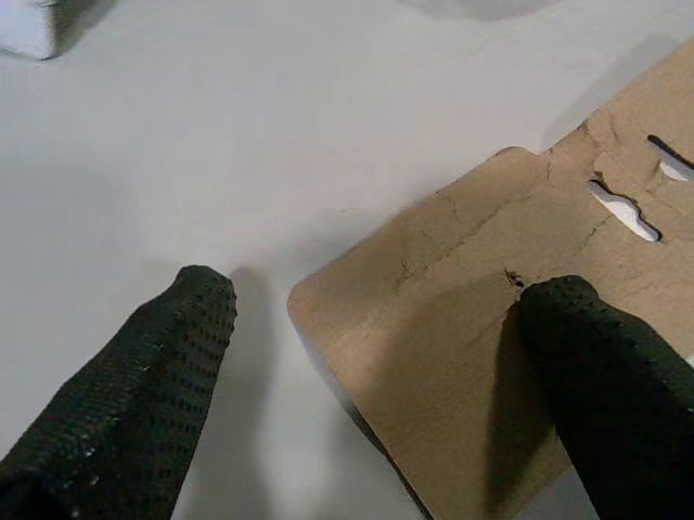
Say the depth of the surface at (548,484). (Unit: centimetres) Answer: 8.6 cm
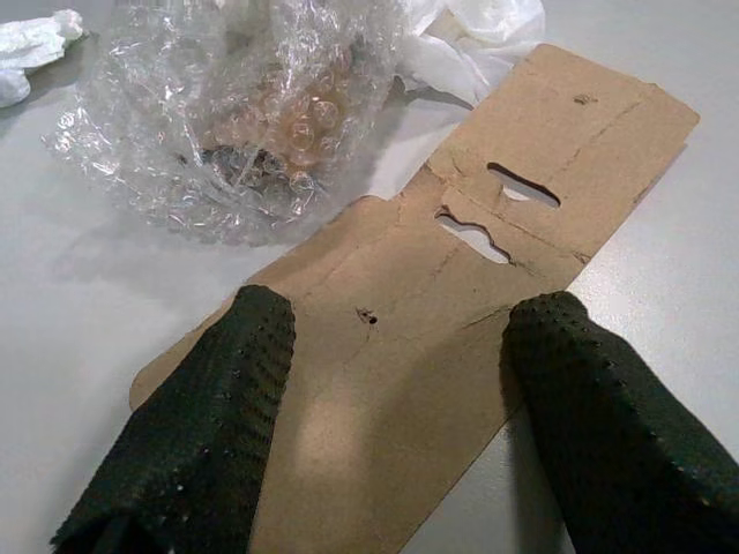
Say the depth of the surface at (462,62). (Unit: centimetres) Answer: 14.9 cm
